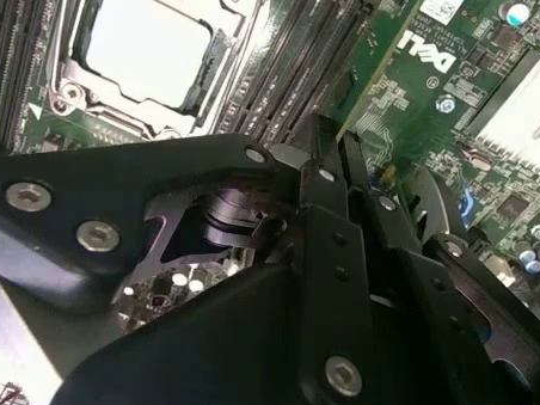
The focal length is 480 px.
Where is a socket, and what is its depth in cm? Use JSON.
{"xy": [147, 35], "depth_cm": 18.6}
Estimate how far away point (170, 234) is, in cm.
10.2
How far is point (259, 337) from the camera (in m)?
0.073
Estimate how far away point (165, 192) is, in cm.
9.2
